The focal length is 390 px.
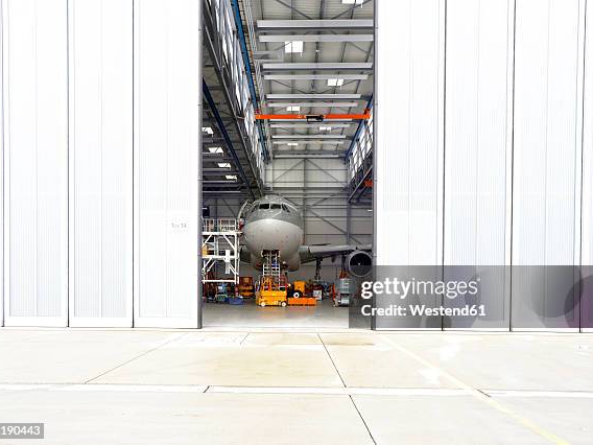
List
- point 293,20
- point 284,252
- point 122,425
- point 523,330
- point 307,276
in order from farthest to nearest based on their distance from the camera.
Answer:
point 307,276, point 284,252, point 293,20, point 523,330, point 122,425

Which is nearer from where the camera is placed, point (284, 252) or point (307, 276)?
point (284, 252)

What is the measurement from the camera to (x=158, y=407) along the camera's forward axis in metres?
4.91

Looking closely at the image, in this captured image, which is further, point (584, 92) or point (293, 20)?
point (293, 20)

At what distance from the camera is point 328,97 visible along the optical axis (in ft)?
71.3

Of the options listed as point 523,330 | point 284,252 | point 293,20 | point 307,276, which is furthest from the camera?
point 307,276

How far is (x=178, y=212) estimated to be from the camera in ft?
35.7

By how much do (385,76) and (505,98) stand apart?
11.2 ft

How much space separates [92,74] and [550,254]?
541 inches

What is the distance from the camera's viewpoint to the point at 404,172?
11.0 metres

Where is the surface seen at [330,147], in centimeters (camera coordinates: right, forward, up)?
(292, 3395, 642)

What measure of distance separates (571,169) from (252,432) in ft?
37.1

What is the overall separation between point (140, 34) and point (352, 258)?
38.6ft

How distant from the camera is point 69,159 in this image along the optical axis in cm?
1101

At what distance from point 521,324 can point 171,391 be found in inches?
380

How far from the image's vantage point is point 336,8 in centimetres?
1549

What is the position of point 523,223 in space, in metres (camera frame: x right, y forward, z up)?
(6.31, 11.03, -0.02)

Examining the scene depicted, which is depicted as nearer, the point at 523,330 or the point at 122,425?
the point at 122,425

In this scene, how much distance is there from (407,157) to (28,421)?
989cm

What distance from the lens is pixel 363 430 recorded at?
4315 mm

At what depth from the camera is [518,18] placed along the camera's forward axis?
11108mm

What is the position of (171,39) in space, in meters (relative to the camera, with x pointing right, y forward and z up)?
(-3.50, 11.00, 5.14)

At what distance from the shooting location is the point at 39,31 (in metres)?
11.1
